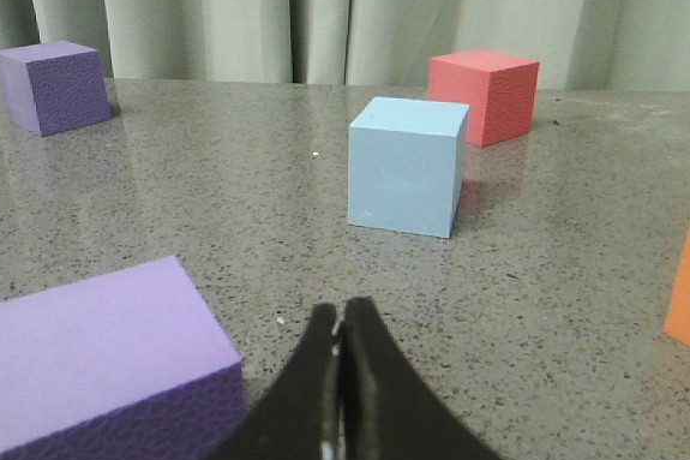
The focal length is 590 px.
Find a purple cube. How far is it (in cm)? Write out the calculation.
Location: (53, 87)
Edge pixels: (5, 97), (102, 74)
Apparent span = √((102 - 5)² + (97 - 74)²) = 100 px
True span ≈ 8.0 cm
Distance from the camera = focal length × true span / apparent span = 590 × 8.0 / 100 = 47.2 cm
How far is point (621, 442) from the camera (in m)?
0.204
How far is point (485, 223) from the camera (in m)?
0.347
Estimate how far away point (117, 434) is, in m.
0.140
